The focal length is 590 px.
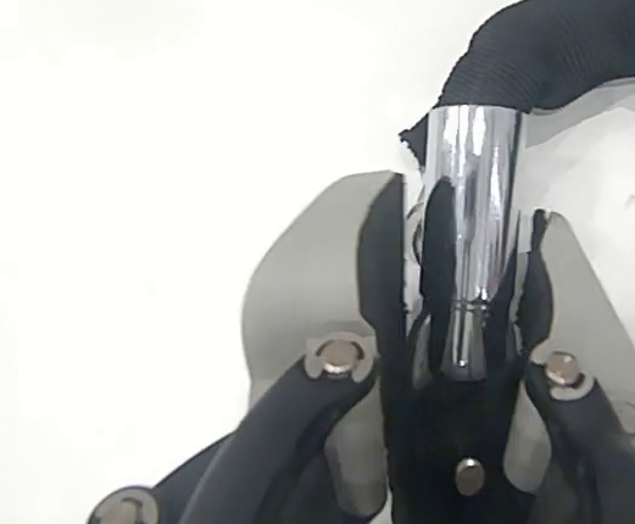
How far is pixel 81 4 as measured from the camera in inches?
7.72

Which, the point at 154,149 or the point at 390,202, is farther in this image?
the point at 154,149

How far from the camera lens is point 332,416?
84 mm

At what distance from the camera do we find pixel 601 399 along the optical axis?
0.080m

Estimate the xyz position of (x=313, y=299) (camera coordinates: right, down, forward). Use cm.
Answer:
(0.0, 0.6, 9.7)

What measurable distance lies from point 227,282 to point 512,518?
3.39 inches

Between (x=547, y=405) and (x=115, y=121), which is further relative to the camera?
(x=115, y=121)

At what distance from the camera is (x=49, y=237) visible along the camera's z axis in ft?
0.566

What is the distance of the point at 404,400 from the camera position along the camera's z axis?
10.5 centimetres

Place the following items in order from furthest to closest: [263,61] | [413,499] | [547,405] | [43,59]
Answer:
[43,59] → [263,61] → [413,499] → [547,405]

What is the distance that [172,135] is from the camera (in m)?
0.169

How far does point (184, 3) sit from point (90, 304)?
94 mm

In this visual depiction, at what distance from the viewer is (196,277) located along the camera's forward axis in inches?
6.08

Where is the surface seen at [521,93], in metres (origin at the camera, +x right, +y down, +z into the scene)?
(0.044, -0.037, 0.120)

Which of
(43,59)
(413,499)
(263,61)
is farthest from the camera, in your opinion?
(43,59)

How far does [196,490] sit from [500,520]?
0.055 m

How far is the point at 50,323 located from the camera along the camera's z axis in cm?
16.4

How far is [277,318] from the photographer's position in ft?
0.325

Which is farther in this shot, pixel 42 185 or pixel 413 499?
pixel 42 185

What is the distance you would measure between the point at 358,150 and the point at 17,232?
0.328ft

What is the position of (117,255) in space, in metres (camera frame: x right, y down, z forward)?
(-0.052, -0.002, 0.164)

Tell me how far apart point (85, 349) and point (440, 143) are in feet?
0.345

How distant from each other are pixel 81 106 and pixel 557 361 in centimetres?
15.7
